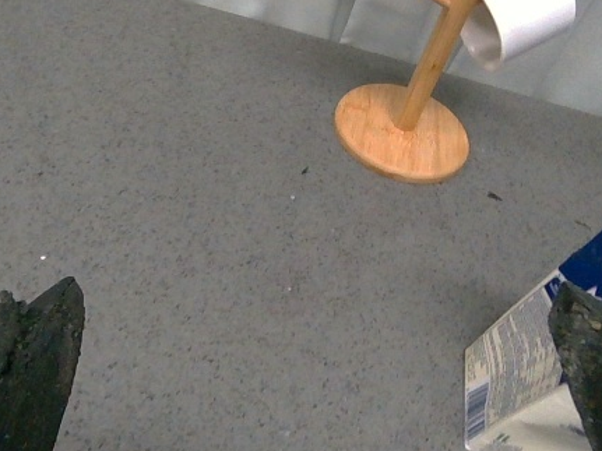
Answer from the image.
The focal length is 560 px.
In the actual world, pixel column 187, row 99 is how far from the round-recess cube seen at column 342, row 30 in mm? I can't spot any round-recess cube.
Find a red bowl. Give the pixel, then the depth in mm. This image doesn't seem to have a red bowl in it.
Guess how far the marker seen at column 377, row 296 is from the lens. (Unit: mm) I'd need a view that shows the marker, and this one doesn't.
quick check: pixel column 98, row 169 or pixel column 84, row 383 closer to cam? The nearer one is pixel column 84, row 383.
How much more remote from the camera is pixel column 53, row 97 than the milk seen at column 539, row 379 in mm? I'd say 162mm.
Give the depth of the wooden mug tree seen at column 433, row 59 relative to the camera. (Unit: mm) Close to 465mm.
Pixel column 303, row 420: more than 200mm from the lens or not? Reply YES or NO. YES
